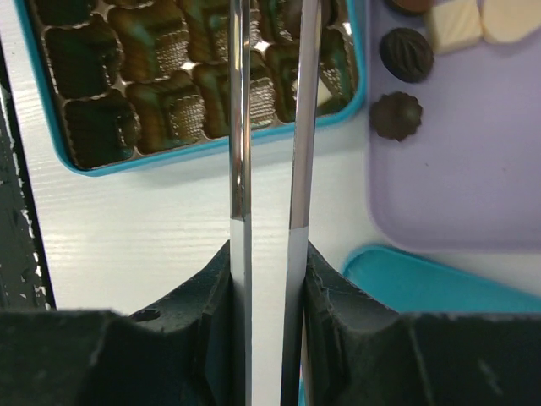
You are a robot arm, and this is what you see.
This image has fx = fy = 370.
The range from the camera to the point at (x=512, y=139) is 220 millimetres.
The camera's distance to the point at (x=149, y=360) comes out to 45 millimetres.
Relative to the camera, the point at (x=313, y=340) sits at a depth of 87 millimetres.
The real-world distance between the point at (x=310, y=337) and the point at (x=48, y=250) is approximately 282 millimetres.
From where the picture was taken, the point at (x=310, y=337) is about 93 millimetres away.
